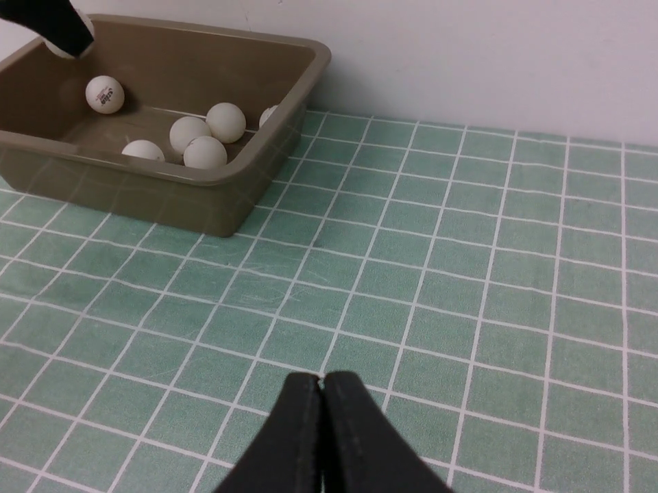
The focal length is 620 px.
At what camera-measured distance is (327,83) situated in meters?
0.660

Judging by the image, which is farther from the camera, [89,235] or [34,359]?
[89,235]

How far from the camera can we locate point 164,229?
547mm

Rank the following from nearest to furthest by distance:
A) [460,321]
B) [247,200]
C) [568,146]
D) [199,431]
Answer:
[199,431], [460,321], [247,200], [568,146]

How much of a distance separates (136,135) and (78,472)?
385 millimetres

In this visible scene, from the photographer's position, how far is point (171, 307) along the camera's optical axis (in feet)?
1.563

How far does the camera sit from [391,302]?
472 mm

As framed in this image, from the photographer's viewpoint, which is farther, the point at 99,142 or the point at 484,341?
the point at 99,142

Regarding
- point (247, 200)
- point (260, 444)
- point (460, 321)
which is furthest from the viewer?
point (247, 200)

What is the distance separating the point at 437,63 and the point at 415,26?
0.043m

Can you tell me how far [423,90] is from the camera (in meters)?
0.634

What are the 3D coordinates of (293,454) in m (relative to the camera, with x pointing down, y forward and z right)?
(0.029, 0.084, -0.005)

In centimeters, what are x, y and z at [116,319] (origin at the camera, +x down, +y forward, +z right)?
(5.6, 47.0, -16.3)

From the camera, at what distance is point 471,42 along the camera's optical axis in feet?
1.919

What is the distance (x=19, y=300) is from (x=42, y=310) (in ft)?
0.084

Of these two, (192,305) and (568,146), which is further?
(568,146)

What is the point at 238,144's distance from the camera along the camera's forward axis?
639 mm

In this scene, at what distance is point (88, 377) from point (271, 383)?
0.131 meters

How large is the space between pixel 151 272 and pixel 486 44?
1.194ft

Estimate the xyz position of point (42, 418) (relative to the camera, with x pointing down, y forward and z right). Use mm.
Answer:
(115, 407, -191)

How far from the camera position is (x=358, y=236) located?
53.0 cm

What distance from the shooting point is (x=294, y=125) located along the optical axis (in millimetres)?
582

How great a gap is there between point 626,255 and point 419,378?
205mm
